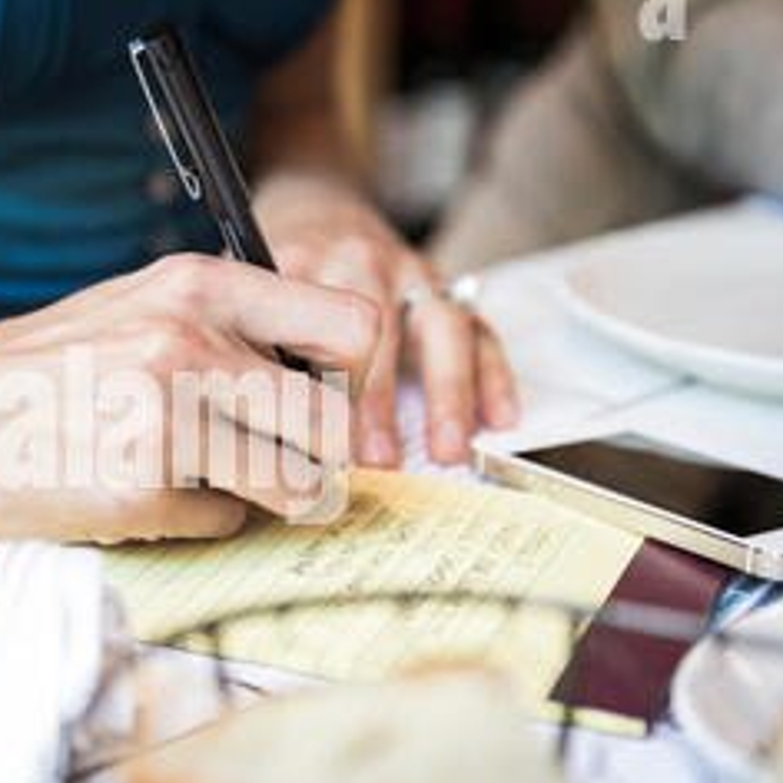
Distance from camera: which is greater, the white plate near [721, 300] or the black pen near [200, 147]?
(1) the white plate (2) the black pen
1

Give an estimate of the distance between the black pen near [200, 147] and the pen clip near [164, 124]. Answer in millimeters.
14 millimetres

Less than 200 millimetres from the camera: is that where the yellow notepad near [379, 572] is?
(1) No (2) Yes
1

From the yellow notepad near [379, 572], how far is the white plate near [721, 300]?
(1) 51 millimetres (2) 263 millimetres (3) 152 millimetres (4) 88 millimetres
2

